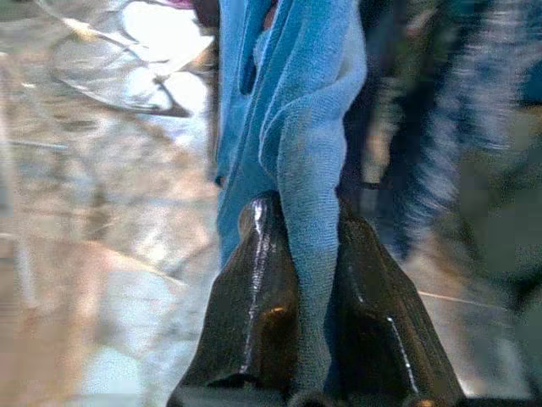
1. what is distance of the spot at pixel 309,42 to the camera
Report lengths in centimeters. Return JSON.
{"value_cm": 7.8}
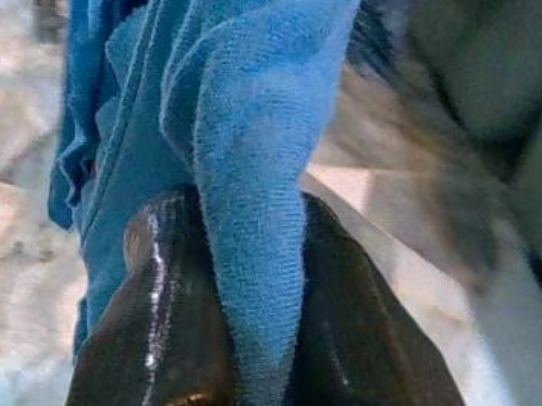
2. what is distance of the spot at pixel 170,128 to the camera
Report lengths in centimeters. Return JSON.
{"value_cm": 8.4}
